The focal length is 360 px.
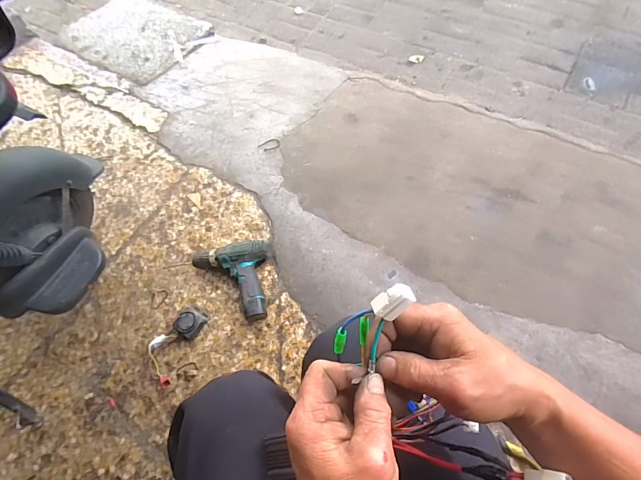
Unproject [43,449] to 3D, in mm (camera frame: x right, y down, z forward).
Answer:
(-572, 437, 795)

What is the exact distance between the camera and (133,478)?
75.2 cm

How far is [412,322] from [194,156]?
978 millimetres

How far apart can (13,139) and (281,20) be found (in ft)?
3.463

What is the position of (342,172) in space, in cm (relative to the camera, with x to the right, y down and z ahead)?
(6.5, -19.2, 102.4)

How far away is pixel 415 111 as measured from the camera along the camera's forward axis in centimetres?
117.7

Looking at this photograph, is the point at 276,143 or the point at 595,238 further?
the point at 276,143

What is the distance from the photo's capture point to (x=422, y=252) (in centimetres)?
88.1

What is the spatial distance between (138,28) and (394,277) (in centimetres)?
140.0

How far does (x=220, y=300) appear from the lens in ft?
2.904

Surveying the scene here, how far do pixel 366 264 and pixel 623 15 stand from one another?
4.641 feet

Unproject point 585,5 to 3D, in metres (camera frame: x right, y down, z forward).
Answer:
(1.015, -0.896, 1.303)

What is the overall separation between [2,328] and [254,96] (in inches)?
36.43

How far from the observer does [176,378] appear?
81.9 cm

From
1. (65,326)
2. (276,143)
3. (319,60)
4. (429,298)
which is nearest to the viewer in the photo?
(429,298)

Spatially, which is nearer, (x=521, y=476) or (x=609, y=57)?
(x=521, y=476)

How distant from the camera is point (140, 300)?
91.0 centimetres

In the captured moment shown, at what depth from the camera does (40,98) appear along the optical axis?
4.168 feet

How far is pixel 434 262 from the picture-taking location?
0.865m

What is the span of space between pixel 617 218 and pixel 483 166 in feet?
1.185

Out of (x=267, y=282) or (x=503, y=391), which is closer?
(x=503, y=391)

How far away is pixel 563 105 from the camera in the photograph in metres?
1.144

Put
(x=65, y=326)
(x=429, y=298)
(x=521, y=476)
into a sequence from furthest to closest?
(x=65, y=326) → (x=429, y=298) → (x=521, y=476)
